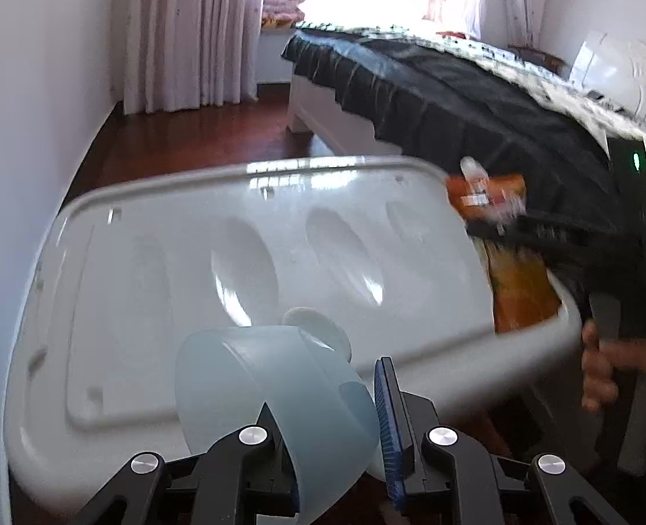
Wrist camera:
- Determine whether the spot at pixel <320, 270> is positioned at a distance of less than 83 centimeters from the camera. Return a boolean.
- True
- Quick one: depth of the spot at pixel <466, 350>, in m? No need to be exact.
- About 0.31 meters
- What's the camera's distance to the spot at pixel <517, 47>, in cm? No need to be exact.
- About 208 centimeters
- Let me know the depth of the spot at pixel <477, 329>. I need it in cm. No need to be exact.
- About 33 centimeters
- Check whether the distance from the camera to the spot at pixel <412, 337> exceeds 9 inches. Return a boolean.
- True
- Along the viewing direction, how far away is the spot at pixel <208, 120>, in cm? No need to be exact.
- About 174 centimeters
